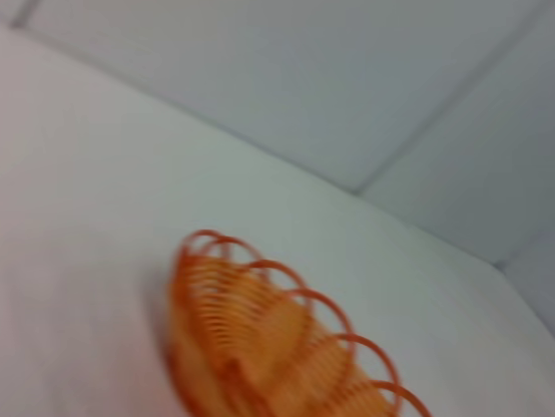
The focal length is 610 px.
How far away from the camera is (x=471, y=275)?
29.73 inches

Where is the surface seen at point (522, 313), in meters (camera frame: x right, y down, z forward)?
(0.315, 0.135, 0.794)

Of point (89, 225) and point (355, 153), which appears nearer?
point (89, 225)

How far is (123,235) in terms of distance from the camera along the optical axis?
304mm

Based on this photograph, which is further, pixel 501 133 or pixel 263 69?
pixel 501 133

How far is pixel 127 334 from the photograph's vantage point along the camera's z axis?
25.4 centimetres

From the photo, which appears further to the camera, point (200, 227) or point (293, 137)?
point (293, 137)

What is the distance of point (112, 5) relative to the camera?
16.08 inches

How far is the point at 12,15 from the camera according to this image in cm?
38.9

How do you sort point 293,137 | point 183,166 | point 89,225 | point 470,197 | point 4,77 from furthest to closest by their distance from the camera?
point 470,197
point 293,137
point 183,166
point 4,77
point 89,225

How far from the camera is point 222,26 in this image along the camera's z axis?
0.446 m

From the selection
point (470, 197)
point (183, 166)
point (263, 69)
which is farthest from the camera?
point (470, 197)

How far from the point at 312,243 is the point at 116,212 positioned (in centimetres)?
19.0

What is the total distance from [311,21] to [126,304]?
290 millimetres

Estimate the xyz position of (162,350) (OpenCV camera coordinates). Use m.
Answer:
(-0.049, 0.061, 0.261)

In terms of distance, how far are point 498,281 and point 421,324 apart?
381mm

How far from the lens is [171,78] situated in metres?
0.464

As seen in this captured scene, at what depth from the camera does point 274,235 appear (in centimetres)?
43.1

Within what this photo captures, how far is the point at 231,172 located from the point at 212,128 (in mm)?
62

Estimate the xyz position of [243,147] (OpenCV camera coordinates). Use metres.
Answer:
(-0.029, -0.052, 0.522)

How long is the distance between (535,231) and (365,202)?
0.321 meters

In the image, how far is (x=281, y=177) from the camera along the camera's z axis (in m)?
0.530

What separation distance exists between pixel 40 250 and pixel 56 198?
0.040 m
